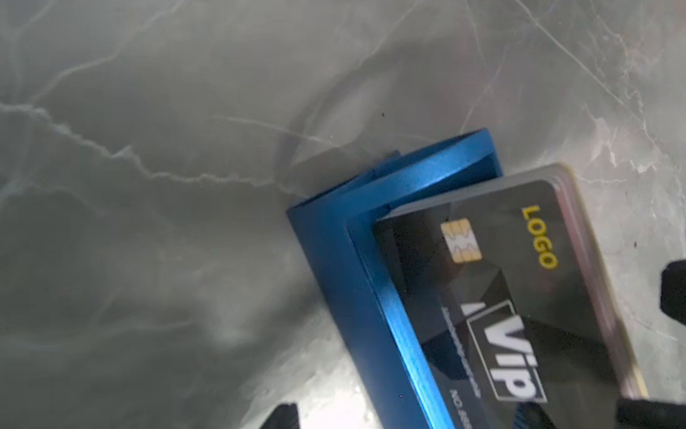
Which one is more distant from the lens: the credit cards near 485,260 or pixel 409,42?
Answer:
Pixel 409,42
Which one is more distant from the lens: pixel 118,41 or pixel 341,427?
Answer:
Pixel 341,427
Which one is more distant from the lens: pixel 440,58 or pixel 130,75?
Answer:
Pixel 440,58
